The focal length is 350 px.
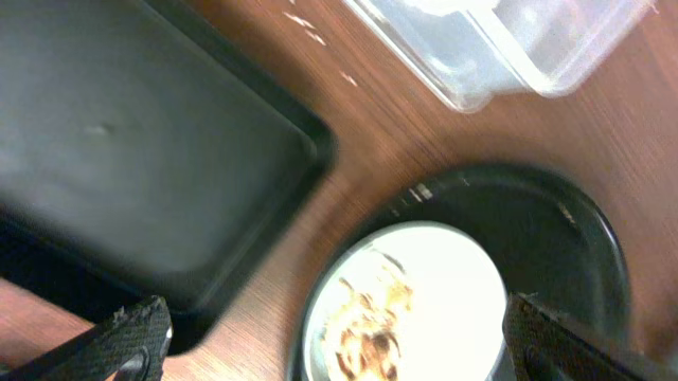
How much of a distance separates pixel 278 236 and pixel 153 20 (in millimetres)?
169

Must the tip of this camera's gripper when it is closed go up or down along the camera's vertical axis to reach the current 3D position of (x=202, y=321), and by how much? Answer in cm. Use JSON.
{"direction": "down", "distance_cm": 6.1}

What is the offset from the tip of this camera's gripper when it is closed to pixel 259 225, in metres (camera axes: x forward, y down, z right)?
(0.169, -0.007, -0.061)

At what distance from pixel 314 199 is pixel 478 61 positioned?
155 mm

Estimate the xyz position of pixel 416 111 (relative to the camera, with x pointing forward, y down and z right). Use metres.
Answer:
(0.291, -0.068, 0.065)

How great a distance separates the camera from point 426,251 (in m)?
0.301

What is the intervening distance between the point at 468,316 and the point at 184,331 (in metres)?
0.247

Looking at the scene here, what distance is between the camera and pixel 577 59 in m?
0.200

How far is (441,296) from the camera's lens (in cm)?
31.2

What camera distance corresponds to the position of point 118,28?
22.3 centimetres

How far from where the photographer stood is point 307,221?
275 mm

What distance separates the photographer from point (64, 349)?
65 millimetres

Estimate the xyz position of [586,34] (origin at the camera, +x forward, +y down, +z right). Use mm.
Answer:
(212, -98, 154)

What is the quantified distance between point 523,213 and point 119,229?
34.2cm

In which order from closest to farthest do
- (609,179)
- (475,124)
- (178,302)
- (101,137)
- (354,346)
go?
(101,137) < (178,302) < (354,346) < (475,124) < (609,179)

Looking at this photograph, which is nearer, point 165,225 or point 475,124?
point 165,225

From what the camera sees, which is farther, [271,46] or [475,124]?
[475,124]

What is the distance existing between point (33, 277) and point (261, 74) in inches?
7.37

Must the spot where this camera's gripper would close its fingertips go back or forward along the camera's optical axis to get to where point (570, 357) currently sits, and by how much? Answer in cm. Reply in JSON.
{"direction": "back", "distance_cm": 2.6}

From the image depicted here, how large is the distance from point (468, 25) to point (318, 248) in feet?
0.625

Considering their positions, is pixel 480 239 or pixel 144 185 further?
pixel 480 239

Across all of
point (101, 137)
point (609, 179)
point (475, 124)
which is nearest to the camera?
point (101, 137)

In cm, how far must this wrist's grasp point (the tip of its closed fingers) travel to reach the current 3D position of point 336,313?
19.5

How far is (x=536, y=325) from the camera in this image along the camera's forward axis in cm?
8.0

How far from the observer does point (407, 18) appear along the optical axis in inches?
10.52

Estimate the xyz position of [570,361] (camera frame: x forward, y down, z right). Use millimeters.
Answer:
(69, 35, 47)

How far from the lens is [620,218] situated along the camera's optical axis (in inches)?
14.61
